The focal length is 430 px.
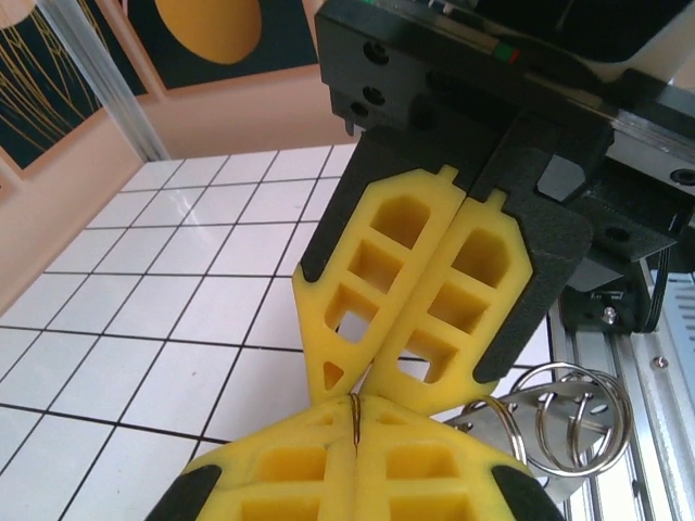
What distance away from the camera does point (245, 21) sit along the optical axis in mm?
667

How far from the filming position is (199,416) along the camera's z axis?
406mm

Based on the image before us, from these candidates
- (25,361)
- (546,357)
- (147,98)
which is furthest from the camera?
(147,98)

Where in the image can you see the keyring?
(355, 417)

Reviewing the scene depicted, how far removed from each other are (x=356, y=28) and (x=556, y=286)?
7.1 cm

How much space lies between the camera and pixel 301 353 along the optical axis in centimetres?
42.9

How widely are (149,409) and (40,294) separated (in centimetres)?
32.2

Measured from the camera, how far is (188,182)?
74.1 centimetres

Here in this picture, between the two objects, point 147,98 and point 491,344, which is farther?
point 147,98

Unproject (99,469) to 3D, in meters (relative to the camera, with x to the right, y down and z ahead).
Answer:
(-0.227, 0.190, 0.392)

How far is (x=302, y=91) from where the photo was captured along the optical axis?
727 mm

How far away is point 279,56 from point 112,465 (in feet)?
2.011

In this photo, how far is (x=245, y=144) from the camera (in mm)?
829

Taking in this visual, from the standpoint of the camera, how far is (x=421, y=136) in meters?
0.096

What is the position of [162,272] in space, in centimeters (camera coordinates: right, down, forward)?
(-24.8, 1.4, 57.9)

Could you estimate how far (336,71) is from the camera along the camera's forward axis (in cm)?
11.3

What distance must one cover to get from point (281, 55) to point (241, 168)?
19.4cm

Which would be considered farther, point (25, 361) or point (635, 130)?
point (25, 361)
